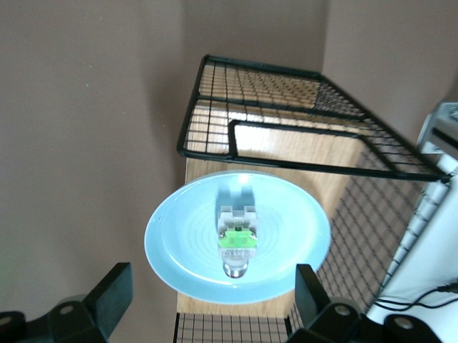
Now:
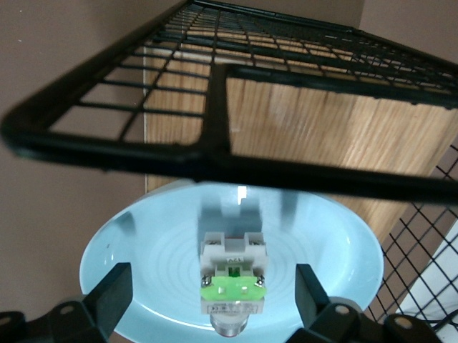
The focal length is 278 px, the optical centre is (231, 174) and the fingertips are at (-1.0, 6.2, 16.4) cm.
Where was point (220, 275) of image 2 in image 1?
[230, 230]
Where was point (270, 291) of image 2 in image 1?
[261, 251]
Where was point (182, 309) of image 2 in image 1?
[203, 266]
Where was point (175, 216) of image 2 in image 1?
[202, 197]
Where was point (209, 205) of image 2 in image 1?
[222, 190]
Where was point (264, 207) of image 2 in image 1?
[255, 191]
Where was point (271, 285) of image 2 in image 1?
[261, 247]
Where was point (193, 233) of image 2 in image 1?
[213, 208]
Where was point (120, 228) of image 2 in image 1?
[169, 206]
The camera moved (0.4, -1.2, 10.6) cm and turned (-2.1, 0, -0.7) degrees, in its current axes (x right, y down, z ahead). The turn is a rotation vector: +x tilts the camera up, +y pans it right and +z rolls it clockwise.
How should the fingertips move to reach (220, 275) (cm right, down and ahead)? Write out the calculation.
Same point in image 1: (230, 230)
Lens distortion: small
Corrected for the turn = (230, 230) rotated by (2.1, 0, 0.7) degrees = (229, 219)
Shift in y = 219 - 275 = -56 px
Pixels from centre = 219 - 174 = 45 px
Depth = (focal length · move down - pixels from centre · move ahead) / shift = (278 · (-1.2) - 45 · 10.6) / (-56) = (-333.6 - 477) / (-56) = -810.6 / (-56) = 14.5 cm
Right of the camera = (x - centre x) · depth / focal length = (220 - 231) · 14.5 / 278 = -0.6 cm
Down from the camera = (y - centre y) · depth / focal length = (275 - 174) · 14.5 / 278 = 5.3 cm
From the fingertips = (right, down, depth) - fingertips = (-0.6, 5.3, 14.5) - (-1.0, 6.2, 16.4) = (0.4, -0.9, -1.9) cm
If I closed now, would that point be between the fingertips? maybe
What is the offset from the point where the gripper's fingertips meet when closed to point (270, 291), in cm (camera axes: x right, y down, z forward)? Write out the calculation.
Same point in image 1: (261, 251)
Lens distortion: small
Corrected for the turn = (261, 251) rotated by (2.1, 0, 0.7) degrees = (260, 240)
Shift in y = 240 - 291 = -51 px
Pixels from centre = 240 - 174 = 66 px
Depth = (focal length · move down - pixels from centre · move ahead) / shift = (278 · (-1.2) - 66 · 10.6) / (-51) = (-333.6 - 699.6) / (-51) = -1033.2 / (-51) = 20.3 cm
Right of the camera = (x - centre x) · depth / focal length = (270 - 231) · 20.3 / 278 = 2.8 cm
Down from the camera = (y - centre y) · depth / focal length = (291 - 174) · 20.3 / 278 = 8.5 cm
From the fingertips = (right, down, depth) - fingertips = (2.8, 8.5, 20.3) - (-1.0, 6.2, 16.4) = (3.8, 2.3, 3.9) cm
If I closed now, would that point be between the fingertips? no
